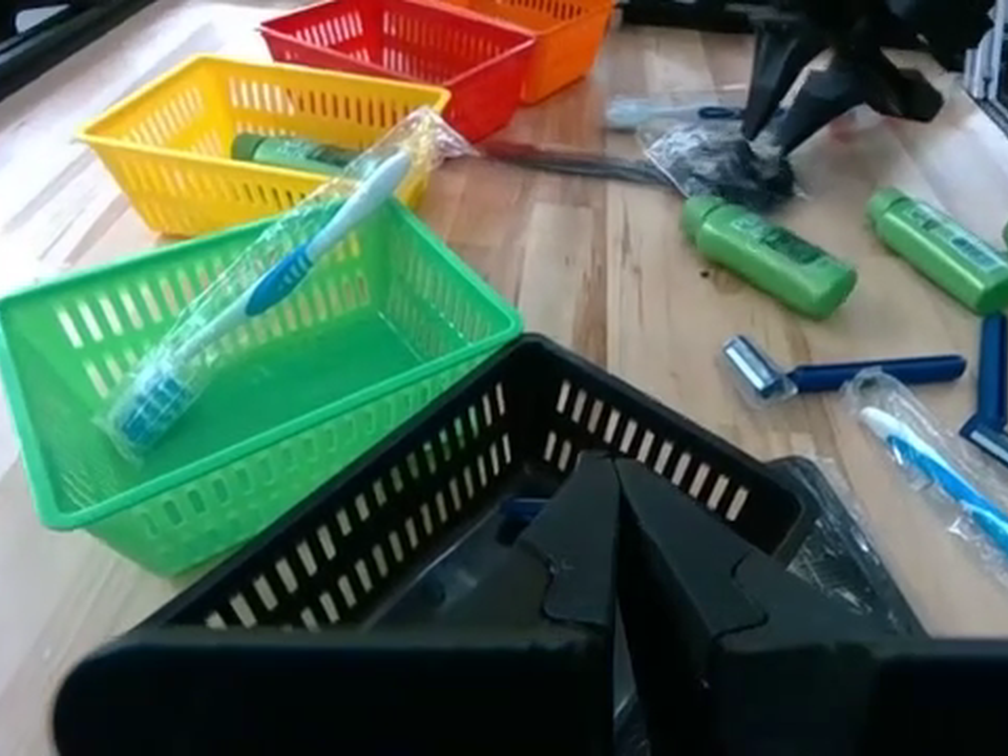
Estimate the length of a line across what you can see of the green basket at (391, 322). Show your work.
Actual span ≈ 15.5 cm
Edge pixels: (22, 453), (512, 311)
Span in pixels = √((512 − 22)² + (453 − 311)²) = 510 px
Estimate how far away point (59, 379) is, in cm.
25.2
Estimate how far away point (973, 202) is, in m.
0.457
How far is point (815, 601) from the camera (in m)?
0.062
